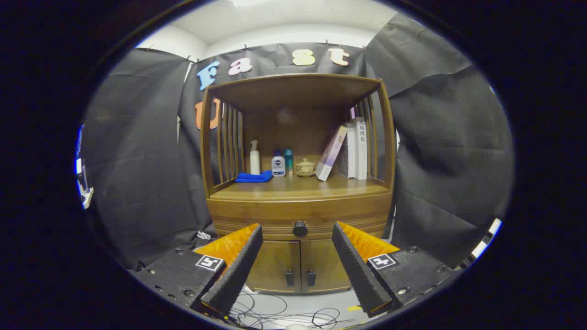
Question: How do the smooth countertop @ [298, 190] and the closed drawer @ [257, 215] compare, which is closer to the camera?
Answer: The closed drawer

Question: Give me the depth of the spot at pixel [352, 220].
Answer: 36.6 centimeters

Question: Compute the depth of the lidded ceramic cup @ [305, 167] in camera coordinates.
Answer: 63.0 centimeters

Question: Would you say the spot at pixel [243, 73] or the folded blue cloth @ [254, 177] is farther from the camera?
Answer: The spot at pixel [243, 73]

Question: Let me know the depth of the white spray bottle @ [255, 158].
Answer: 65.5 centimeters

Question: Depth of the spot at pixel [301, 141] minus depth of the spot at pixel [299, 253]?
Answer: 32.0 centimeters

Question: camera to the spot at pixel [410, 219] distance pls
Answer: 67.2 centimeters

